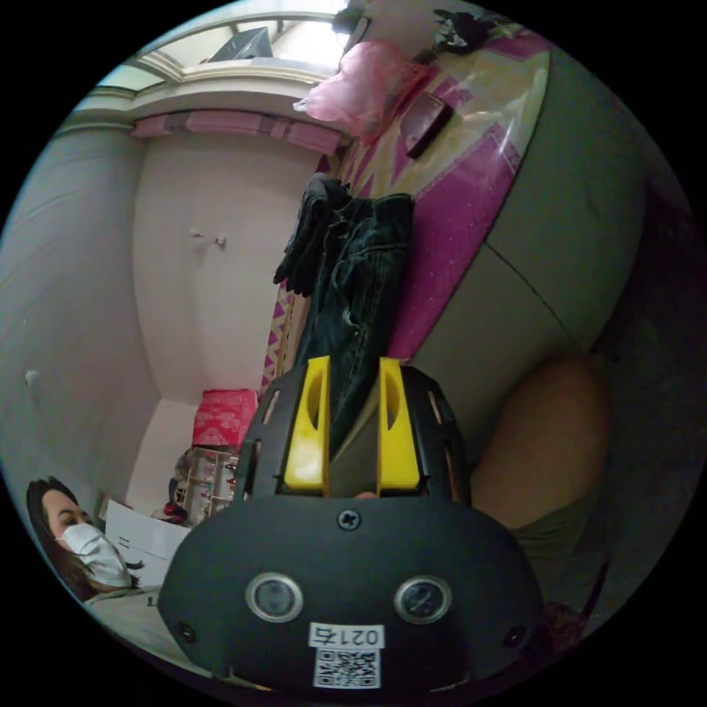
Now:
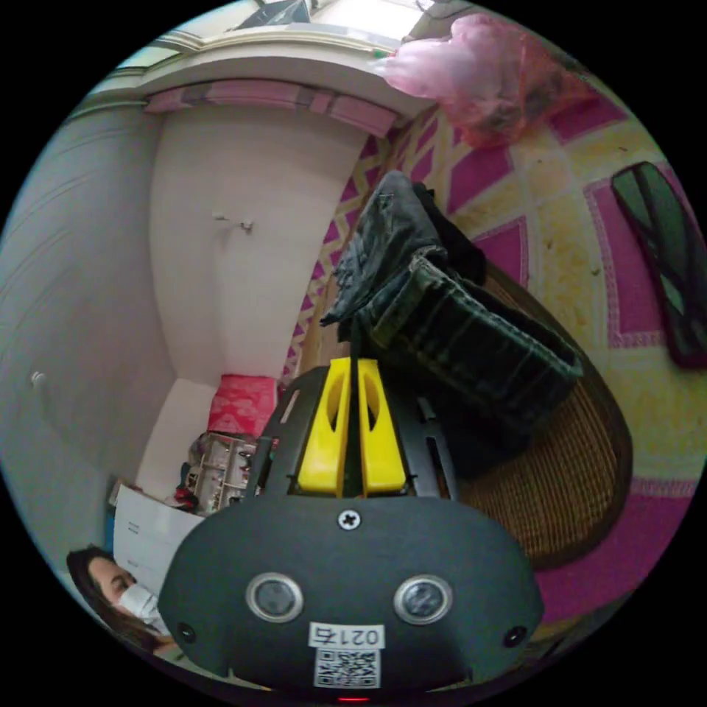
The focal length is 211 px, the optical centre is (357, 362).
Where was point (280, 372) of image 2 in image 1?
[259, 383]
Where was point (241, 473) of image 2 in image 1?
[228, 486]
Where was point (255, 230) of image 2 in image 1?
[228, 245]
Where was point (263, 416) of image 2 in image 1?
[245, 427]
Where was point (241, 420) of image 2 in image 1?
[225, 432]
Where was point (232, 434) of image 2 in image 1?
[216, 447]
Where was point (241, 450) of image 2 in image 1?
[227, 463]
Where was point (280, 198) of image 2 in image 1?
[248, 215]
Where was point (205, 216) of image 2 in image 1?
[184, 235]
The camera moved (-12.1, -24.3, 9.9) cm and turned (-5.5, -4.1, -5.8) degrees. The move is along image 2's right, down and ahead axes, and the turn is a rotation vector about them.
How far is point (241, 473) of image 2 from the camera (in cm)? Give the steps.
Match in image 1: (228, 486)
Lens distortion: too large to triangulate
Depth ≈ 231.7 cm
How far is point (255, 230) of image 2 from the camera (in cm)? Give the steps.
Match in image 1: (228, 245)
Lens distortion: too large to triangulate
Depth ≈ 143.0 cm
